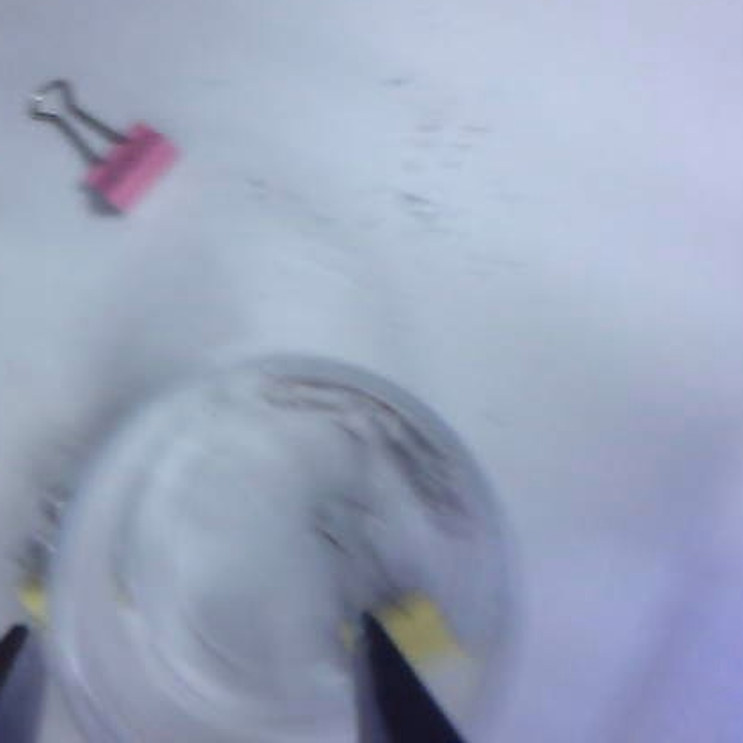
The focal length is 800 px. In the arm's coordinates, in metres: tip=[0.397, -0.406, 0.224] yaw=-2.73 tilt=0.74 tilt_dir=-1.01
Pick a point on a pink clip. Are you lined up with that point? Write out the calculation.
Pink clip: pixel (142, 153)
Spot straight below the gripper: (300, 562)
Error right in the picture ≈ -0.047 m
Error up in the picture ≈ 0.117 m
Picture right, in the arm's axes = (cos(yaw), sin(yaw)) = (cos(-2.73), sin(-2.73)) = (-0.916, -0.400)
Picture up, in the arm's axes = (-sin(yaw), cos(yaw)) = (0.400, -0.916)
Move = error right * picture right + error up * picture up = -0.047 * (-0.916, -0.400) + 0.117 * (0.400, -0.916) = (0.090, -0.088) m
Goal = tip + move = (0.397, -0.406) + (0.090, -0.088) = (0.487, -0.494) m
Distance to move = sqrt(0.090^2 + (-0.088)^2) = 0.126 m
Lined up (within 0.02 m)? 0.126 >= 0.02, so no
